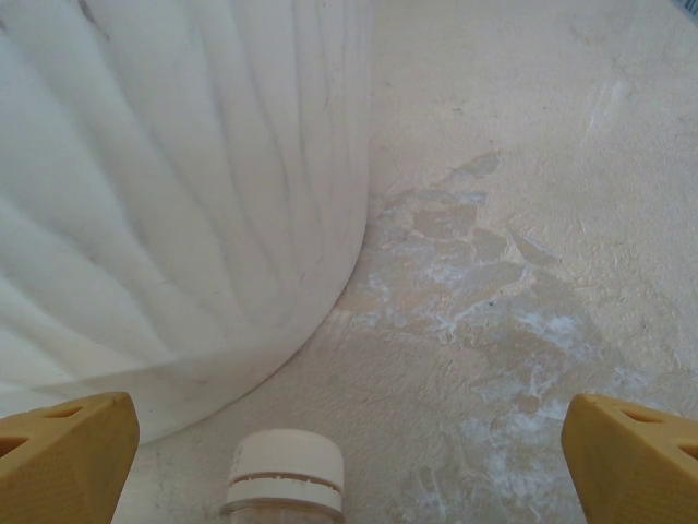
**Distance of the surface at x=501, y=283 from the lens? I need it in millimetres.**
It's about 173 millimetres away.

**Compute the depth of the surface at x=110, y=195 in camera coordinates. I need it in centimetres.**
6.9 centimetres, roughly.

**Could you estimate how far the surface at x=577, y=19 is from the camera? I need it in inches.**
I'd estimate 11.4 inches.

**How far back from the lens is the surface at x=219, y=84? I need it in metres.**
0.072 metres from the camera.

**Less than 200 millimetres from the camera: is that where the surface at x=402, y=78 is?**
No

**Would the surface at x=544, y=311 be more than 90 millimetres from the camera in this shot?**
Yes

